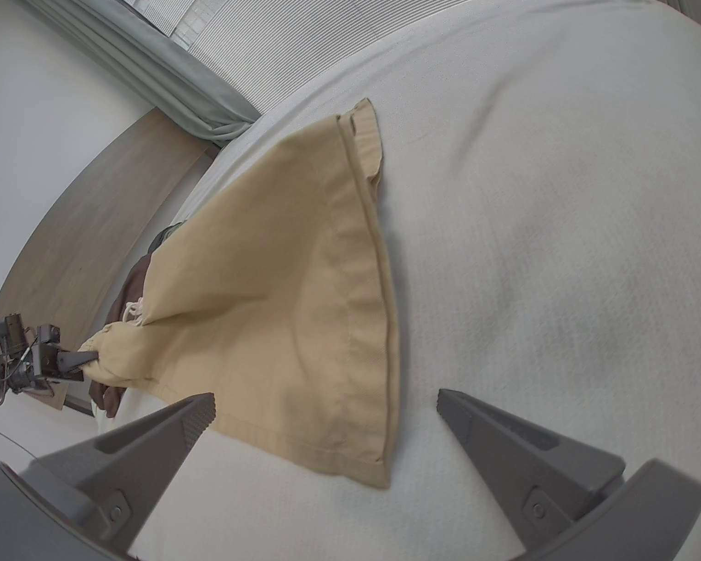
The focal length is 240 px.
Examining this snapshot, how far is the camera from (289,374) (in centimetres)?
12.0

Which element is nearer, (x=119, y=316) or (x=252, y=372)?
(x=252, y=372)

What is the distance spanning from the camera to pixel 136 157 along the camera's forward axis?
0.755 m

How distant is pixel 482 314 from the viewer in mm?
85

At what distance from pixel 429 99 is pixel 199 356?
0.303 meters

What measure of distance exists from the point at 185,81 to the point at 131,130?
35.6 cm

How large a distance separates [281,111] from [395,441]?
2.909ft

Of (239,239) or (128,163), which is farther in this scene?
(128,163)

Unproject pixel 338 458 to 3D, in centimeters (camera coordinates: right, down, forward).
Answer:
(-0.3, 7.4, 8.5)

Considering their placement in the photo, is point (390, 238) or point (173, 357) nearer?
point (390, 238)

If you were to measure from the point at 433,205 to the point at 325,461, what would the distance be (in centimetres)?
13.5

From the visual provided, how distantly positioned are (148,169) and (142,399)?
1.120 m

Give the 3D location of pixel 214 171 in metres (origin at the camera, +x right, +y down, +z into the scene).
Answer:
(-0.535, -0.436, 0.802)

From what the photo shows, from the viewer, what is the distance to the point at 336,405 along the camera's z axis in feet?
0.319

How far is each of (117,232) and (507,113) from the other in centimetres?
118.2

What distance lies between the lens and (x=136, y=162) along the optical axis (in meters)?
0.756

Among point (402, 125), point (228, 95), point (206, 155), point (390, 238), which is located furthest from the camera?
point (206, 155)

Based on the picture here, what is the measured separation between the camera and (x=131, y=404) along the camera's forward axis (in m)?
0.237

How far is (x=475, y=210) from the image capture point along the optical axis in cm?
10.7

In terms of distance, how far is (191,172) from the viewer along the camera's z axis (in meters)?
0.996

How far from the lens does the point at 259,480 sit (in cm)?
9.5

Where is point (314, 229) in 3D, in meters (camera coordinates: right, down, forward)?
(-0.019, -0.028, 0.126)

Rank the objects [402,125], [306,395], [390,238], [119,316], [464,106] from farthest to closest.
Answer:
[119,316] > [402,125] > [464,106] > [390,238] > [306,395]
